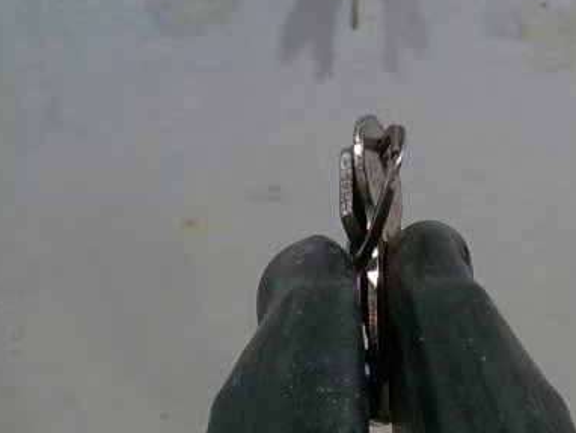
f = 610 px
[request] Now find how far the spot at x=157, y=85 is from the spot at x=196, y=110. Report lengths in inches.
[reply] approximately 1.4in
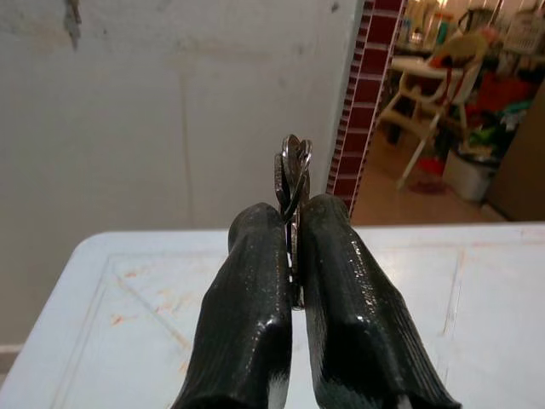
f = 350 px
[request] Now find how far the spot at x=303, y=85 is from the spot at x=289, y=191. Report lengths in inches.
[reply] approximately 24.1in
